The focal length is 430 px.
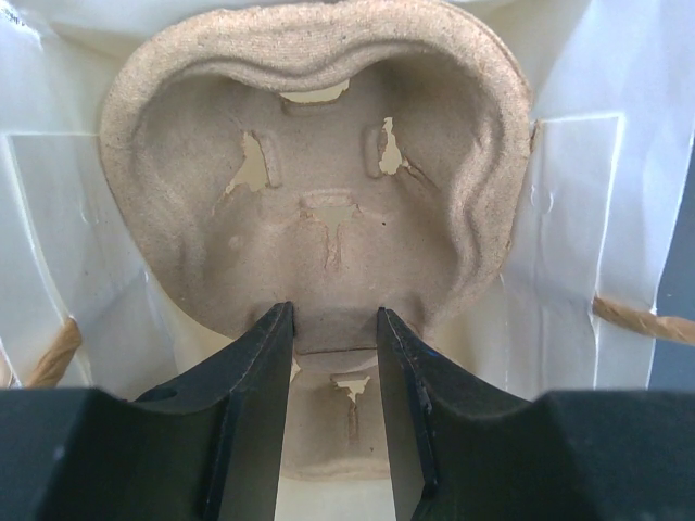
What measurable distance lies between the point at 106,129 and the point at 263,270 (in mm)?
65

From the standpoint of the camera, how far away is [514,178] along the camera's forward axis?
0.352 ft

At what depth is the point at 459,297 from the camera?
0.14m

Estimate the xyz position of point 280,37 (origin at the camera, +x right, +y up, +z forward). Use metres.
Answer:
(-0.012, 0.047, 0.087)

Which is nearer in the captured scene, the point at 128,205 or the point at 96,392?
the point at 96,392

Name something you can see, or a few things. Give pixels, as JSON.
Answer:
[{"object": "pulp cup carrier", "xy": [326, 130]}]

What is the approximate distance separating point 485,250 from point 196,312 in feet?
0.30

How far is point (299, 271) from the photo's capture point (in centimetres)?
14.7

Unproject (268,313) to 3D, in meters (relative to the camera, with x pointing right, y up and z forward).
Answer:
(-0.022, -0.015, 0.135)

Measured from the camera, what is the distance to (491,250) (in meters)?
0.12

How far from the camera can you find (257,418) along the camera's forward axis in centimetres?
8.4

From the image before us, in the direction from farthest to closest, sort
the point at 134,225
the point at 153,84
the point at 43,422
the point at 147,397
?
the point at 134,225, the point at 153,84, the point at 147,397, the point at 43,422

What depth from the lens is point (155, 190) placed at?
0.365 ft

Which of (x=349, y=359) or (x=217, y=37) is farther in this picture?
(x=349, y=359)

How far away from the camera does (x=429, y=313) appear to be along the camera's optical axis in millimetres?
141

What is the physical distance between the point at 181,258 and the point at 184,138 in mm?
34

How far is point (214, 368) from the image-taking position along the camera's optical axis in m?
0.09
